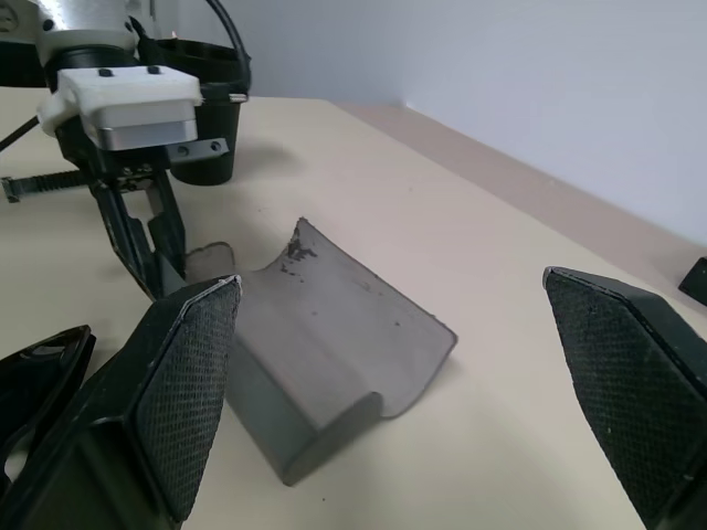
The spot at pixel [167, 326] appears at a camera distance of 6.9 centimeters.
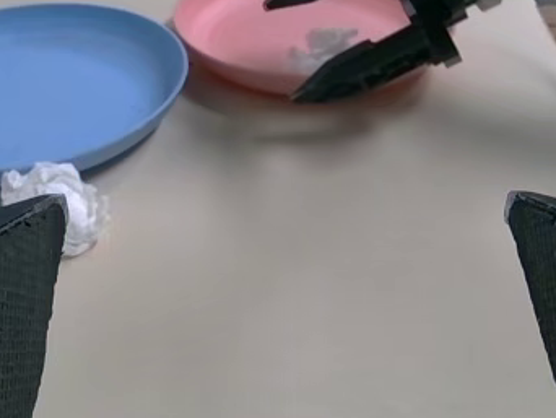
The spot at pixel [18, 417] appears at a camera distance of 7.9 centimeters.
